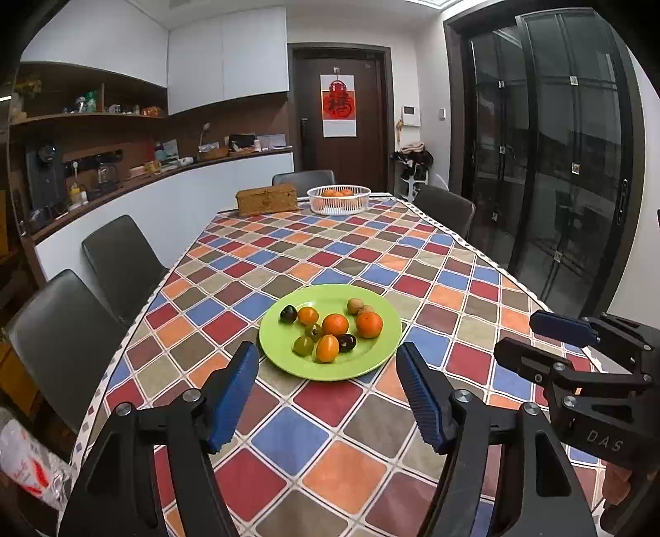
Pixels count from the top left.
the spot at pixel (436, 135) → the spot at pixel (181, 175) length (millimeters): 2111
far object the spot at pixel (436, 135) vs the spot at pixel (156, 288): spot at pixel (436, 135)
viewer distance to the spot at pixel (435, 320) (millimeters): 399
sensor-to-spot at pixel (312, 186) distance (millimeters): 1317
